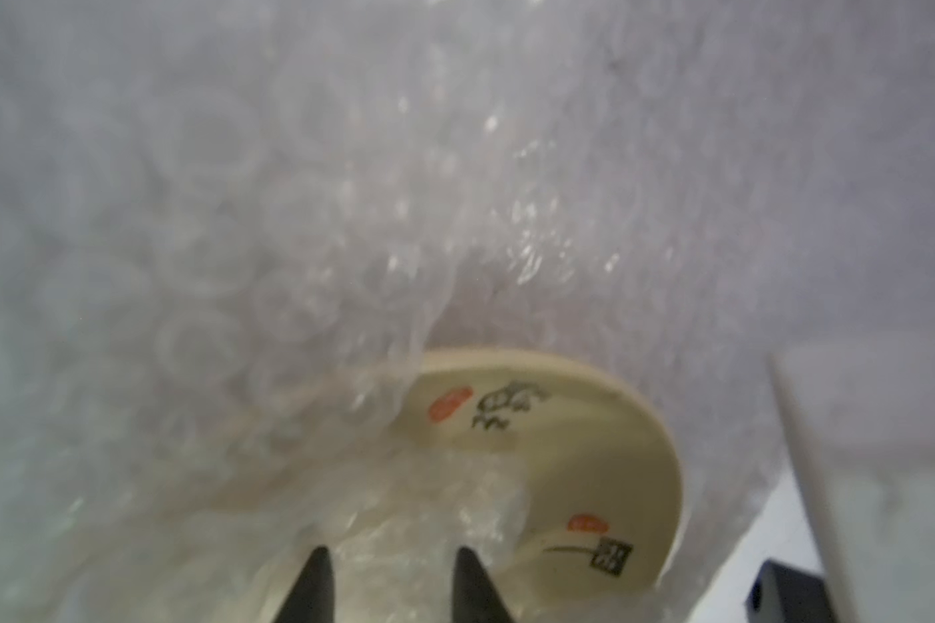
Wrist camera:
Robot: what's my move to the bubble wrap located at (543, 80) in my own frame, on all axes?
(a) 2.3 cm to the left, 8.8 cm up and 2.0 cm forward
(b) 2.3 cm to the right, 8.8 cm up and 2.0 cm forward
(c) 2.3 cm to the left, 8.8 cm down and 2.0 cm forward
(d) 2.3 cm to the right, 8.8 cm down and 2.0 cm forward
(b)
